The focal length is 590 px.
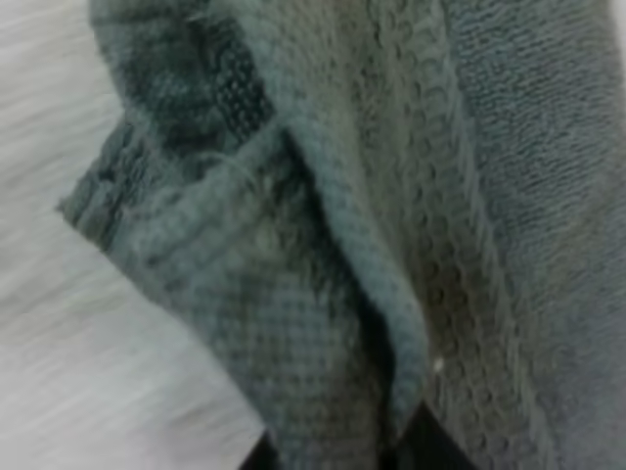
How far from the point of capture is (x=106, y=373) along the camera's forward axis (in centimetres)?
18.9

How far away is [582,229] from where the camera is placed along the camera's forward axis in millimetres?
173

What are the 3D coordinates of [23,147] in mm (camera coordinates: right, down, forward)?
(-84, -27, 166)

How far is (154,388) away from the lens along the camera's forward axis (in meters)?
0.19

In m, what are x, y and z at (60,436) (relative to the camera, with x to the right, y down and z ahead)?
(-0.085, 0.061, 0.192)

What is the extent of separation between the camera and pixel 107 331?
185mm

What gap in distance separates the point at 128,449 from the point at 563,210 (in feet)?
0.51

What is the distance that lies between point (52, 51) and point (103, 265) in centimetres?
6.1

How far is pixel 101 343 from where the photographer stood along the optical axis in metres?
0.19

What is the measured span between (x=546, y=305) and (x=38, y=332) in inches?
5.95

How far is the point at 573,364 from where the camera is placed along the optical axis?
0.595 ft

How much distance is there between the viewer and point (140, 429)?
197 millimetres

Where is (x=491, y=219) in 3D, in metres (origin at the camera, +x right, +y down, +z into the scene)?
(0.045, -0.007, 0.163)

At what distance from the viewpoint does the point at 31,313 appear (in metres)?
0.18

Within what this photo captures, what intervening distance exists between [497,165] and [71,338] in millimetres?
136

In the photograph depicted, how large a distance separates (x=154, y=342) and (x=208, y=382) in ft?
0.07

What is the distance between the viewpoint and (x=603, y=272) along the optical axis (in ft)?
0.59

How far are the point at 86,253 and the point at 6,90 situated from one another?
0.05 metres
